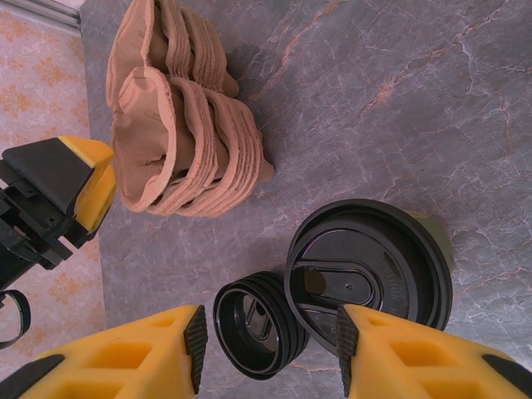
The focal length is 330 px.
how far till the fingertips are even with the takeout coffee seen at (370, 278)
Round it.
2 inches

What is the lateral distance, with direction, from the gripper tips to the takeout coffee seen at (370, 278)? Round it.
2 inches right

